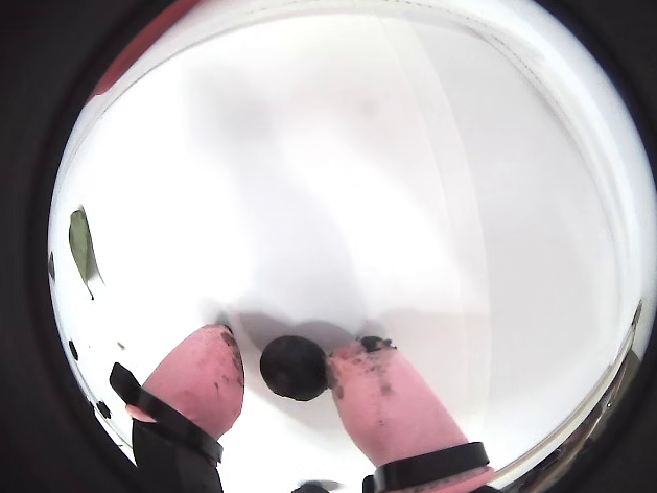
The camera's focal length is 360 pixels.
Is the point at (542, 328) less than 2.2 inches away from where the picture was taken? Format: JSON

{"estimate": false}

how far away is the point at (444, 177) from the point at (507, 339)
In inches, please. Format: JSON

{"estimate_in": 2.4}

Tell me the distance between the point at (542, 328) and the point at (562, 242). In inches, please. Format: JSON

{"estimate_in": 1.2}

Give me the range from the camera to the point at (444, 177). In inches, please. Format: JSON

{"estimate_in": 4.8}

